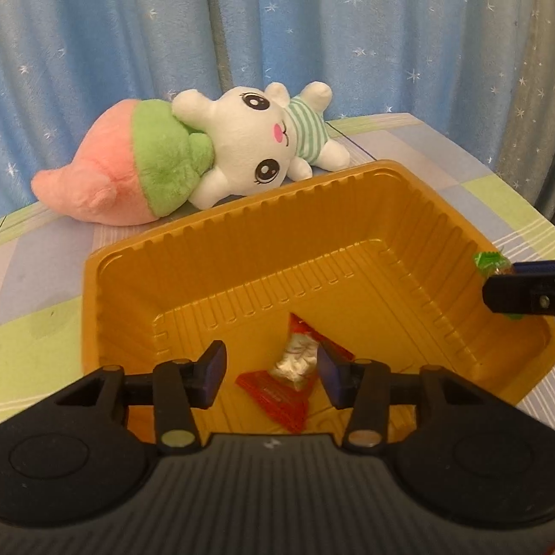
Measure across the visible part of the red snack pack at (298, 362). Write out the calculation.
Real size ≈ 6.0 cm
Endpoints: (264, 411), (320, 333)
Apparent size = sqrt((320 - 264)^2 + (411 - 333)^2) = 96 px
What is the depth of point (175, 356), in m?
0.225
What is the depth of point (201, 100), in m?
0.280
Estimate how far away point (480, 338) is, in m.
0.195
